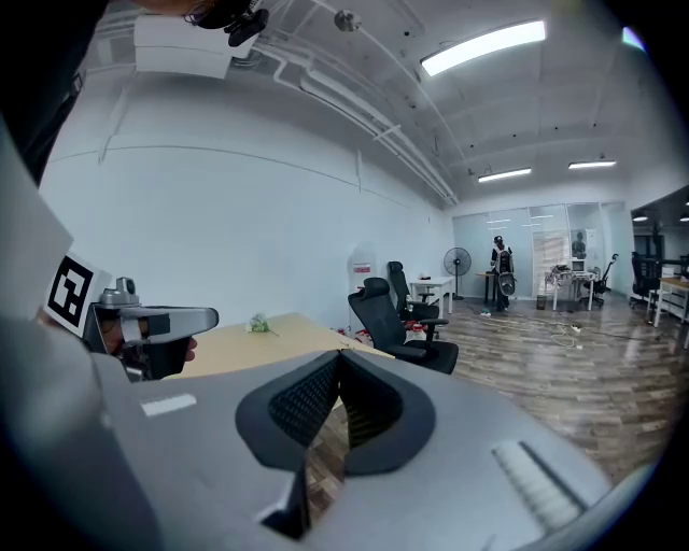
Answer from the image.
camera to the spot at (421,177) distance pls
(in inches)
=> I'd estimate 104.3 in.
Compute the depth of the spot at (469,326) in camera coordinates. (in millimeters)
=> The spot at (469,326) sits about 2278 mm away.
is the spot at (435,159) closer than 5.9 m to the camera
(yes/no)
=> Yes.
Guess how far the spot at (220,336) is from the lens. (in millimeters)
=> The spot at (220,336) sits about 881 mm away.
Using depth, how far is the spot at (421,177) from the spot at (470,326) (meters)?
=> Around 2.857 m.
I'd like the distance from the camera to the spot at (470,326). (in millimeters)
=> Somewhere near 2257 mm.
